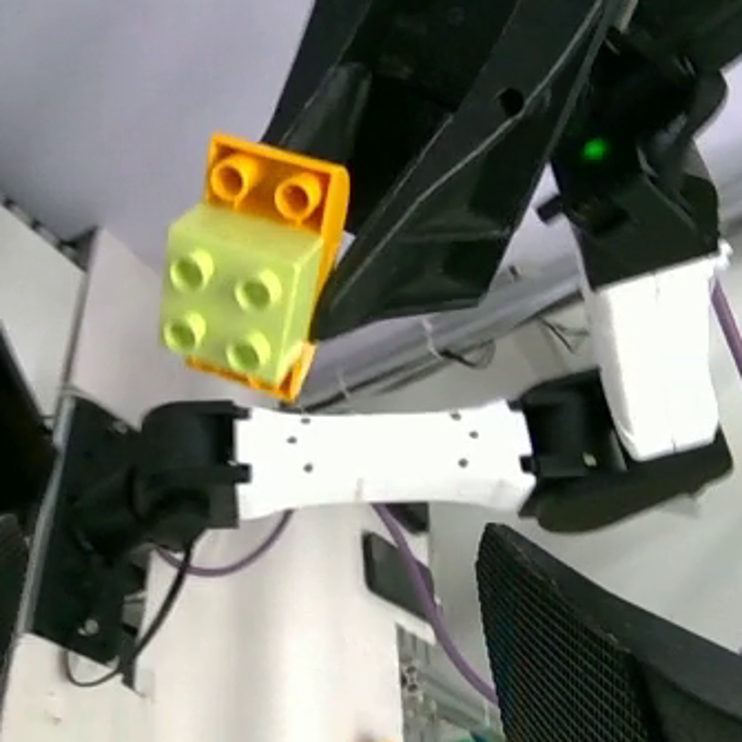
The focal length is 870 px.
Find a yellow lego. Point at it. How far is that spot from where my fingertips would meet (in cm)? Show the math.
Where the fingertips would meet: at (246, 534), depth ≈ 14.9 cm
Yellow lego: at (251, 253), depth ≈ 19.1 cm
Forward = object depth - fingertip depth = 19.1 - 14.9 = 4.2 cm
Right of the fingertips ≈ -0.1 cm
Down from the fingertips ≈ -5.7 cm
Straight-line distance = √(forward² + right² + down²) = √(4.2² + (-0.1)² + (-5.7)²) = 7.1 cm
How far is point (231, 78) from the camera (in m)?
0.67
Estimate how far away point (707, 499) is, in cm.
135.2
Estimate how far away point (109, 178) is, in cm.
74.3
